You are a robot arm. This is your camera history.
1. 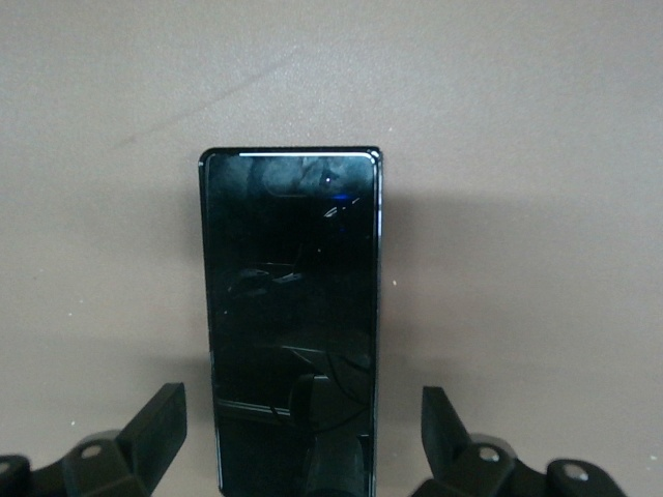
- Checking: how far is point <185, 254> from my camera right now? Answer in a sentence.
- I'd estimate 6.7 inches.
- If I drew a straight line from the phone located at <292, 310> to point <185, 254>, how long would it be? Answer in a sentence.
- The distance is about 2.0 inches.
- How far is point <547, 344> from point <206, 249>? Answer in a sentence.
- My estimate is 5.9 inches.
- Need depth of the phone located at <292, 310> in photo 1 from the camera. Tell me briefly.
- About 6.4 inches.
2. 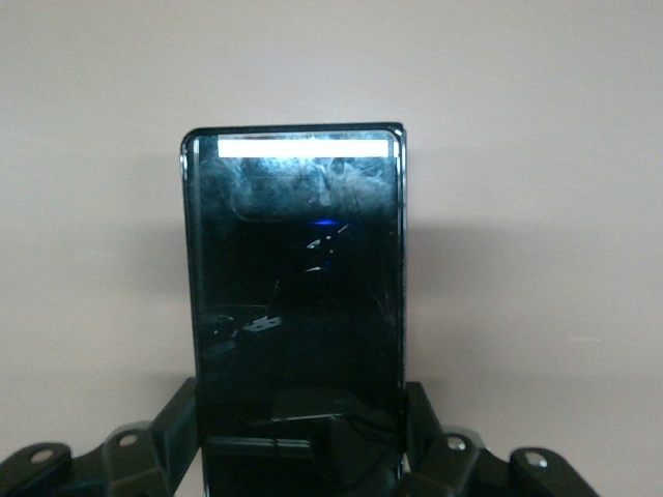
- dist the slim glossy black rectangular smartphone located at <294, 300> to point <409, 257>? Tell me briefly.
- Just about 2.1 inches.
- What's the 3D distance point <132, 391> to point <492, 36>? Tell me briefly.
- Around 8.1 inches.
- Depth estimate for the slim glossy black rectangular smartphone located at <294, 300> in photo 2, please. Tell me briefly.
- Close to 5.2 inches.
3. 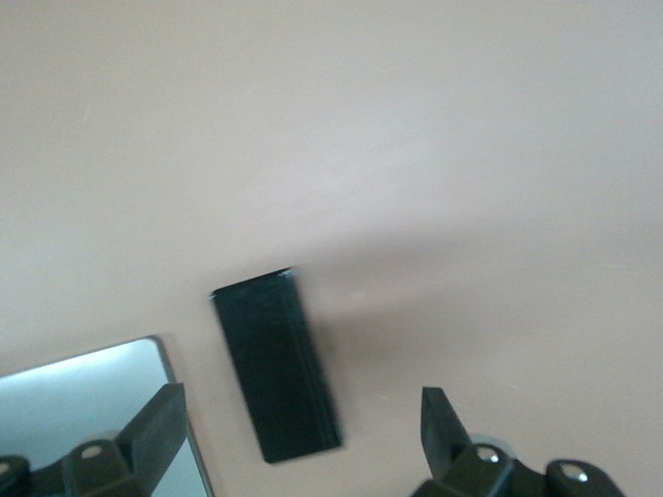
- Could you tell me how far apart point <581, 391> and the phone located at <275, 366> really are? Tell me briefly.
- About 10.2 inches.
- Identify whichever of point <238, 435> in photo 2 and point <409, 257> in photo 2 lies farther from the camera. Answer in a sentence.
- Point <409, 257> in photo 2 lies farther out.
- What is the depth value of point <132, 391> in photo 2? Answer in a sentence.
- Its depth is about 6.8 inches.
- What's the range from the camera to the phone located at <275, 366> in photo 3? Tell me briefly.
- Estimated at 13.2 inches.
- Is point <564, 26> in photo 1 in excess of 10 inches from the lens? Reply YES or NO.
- NO.
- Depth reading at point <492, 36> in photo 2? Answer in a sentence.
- Its depth is about 6.0 inches.
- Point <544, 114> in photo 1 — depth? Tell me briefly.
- 6.1 inches.
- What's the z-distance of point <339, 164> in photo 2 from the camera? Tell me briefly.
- Roughly 4.9 inches.
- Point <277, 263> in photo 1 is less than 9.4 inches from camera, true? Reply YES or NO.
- YES.
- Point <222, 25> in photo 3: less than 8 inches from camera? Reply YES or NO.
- NO.
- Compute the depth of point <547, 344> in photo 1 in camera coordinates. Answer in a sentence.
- It's roughly 6.8 inches from the lens.
